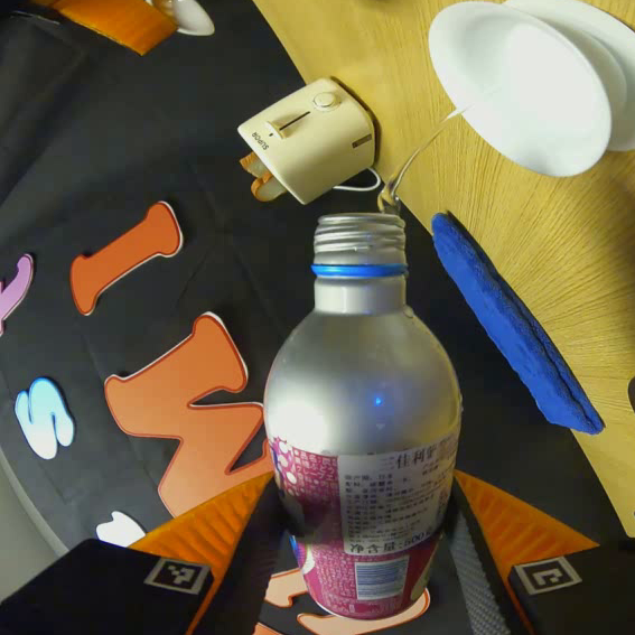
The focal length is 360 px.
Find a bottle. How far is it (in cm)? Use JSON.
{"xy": [361, 391], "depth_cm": 8.7}
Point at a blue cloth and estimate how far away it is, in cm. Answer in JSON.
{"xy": [515, 329], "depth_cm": 38.4}
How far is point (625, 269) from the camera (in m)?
0.18
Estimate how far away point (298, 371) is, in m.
0.09
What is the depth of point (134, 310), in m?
0.59
